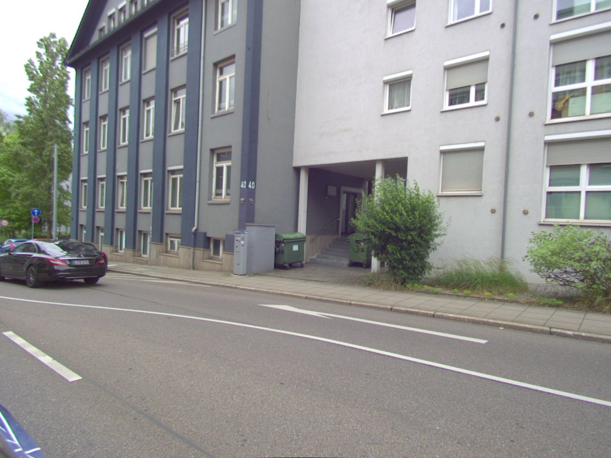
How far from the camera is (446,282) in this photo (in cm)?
1061

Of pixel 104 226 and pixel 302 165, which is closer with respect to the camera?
pixel 302 165

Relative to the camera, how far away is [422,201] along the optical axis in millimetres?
10607

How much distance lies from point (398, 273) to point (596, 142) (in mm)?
6163

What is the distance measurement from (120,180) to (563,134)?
22457mm

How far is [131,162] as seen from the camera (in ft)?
70.8

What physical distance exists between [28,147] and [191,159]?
27.5 meters

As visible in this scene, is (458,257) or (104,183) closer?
(458,257)

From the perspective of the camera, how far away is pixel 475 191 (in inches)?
475

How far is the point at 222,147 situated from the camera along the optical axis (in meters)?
16.3

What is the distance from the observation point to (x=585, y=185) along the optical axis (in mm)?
10210

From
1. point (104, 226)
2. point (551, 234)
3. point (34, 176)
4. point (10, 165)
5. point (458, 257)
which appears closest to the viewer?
point (551, 234)

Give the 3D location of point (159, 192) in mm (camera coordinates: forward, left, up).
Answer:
(19335, 7431, 1827)

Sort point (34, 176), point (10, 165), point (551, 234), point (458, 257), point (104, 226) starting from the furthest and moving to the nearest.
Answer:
1. point (10, 165)
2. point (34, 176)
3. point (104, 226)
4. point (458, 257)
5. point (551, 234)

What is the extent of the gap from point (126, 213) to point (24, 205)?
66.4 ft

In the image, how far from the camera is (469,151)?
39.9ft

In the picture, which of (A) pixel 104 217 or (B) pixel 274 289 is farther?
(A) pixel 104 217

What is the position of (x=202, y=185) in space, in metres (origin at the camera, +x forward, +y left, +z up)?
(17.21, 4.67, 1.93)

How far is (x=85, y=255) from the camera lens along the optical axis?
10.7 meters

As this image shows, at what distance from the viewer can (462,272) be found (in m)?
10.3

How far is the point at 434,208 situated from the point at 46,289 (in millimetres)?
10957

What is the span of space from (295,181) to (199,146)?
4.62 meters

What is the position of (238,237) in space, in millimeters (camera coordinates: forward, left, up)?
(14309, 2542, -302)
